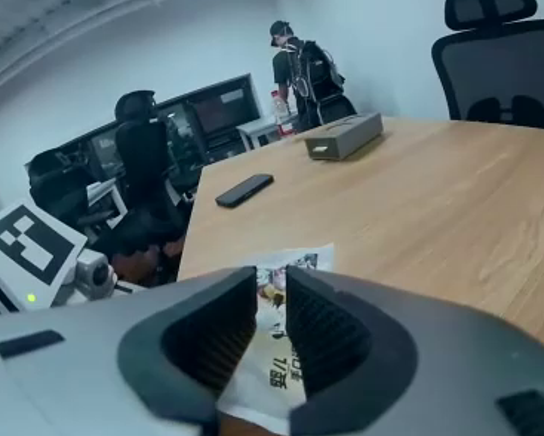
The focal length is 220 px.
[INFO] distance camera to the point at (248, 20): 79.8 inches.
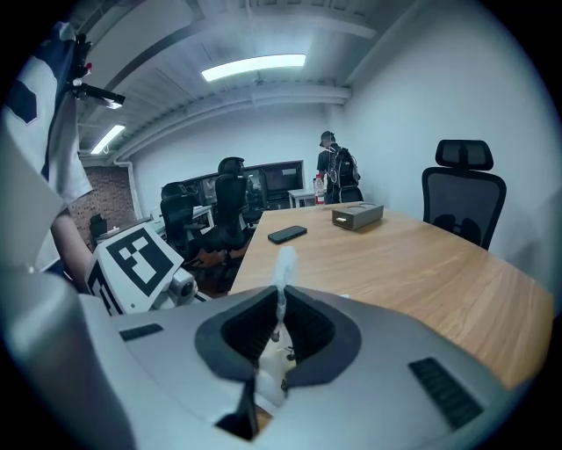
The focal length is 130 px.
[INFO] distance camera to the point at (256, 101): 70.7 inches.
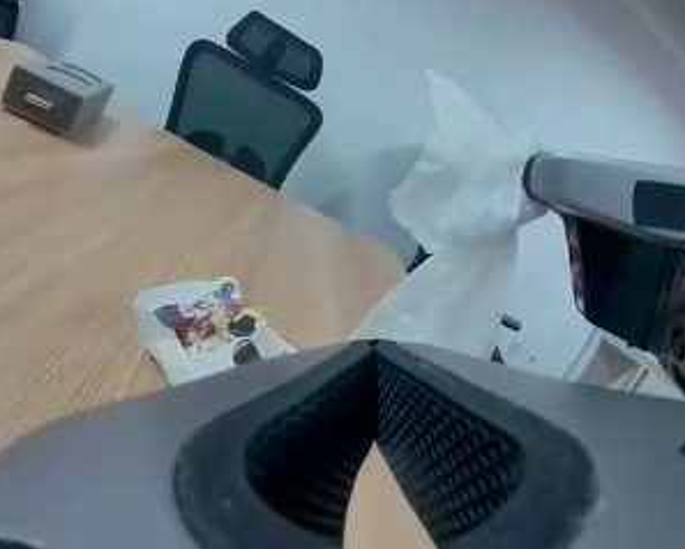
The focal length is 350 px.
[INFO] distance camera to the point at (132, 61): 51.0 inches.
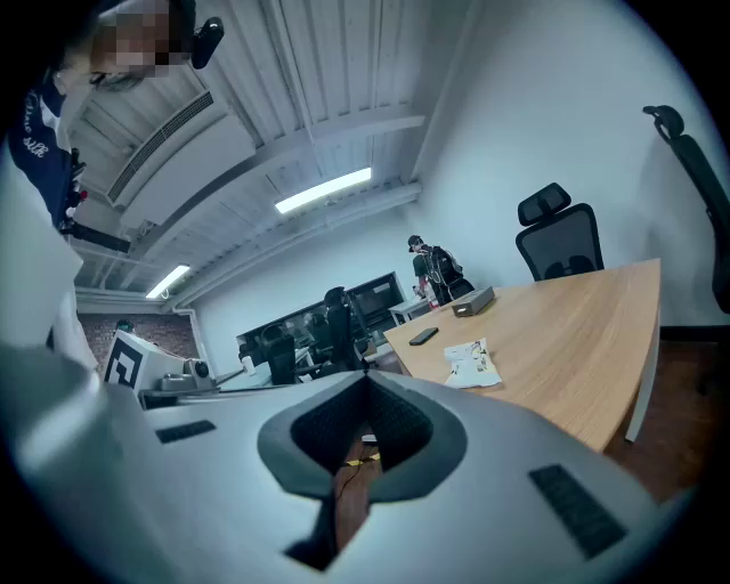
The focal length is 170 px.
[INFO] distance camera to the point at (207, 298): 122.9 inches.
